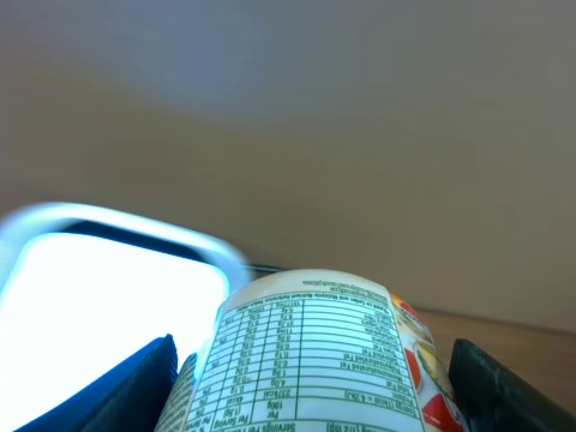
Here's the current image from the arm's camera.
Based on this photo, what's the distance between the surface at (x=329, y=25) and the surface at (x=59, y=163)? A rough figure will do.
About 14 centimetres apart.
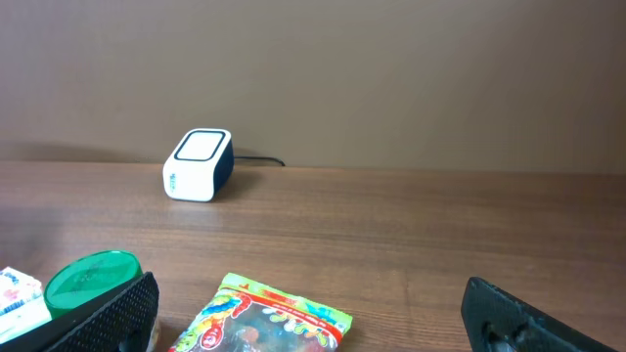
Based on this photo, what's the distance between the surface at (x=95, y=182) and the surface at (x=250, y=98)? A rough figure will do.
About 34 centimetres apart.
